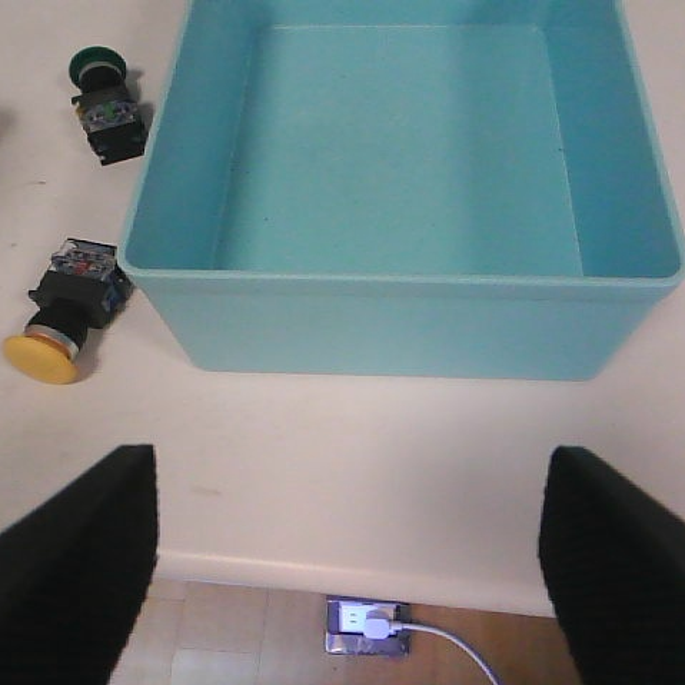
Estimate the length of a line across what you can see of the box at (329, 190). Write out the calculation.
Physical span ≈ 23.4 cm
Opposite edges: (139, 190), (668, 190)
Span in pixels = 668 − 139 = 529 px
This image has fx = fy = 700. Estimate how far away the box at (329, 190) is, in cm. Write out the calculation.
Depth = focal length × physical span ÷ span in pixels = 700 × 23.4 ÷ 529 = 31.0 cm
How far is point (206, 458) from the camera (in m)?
0.360
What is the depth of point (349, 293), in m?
0.300
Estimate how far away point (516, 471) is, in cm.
35.1
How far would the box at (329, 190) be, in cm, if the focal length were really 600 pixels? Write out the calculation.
Depth = focal length × physical span ÷ span in pixels = 600 × 23.4 ÷ 529 = 26.5 cm
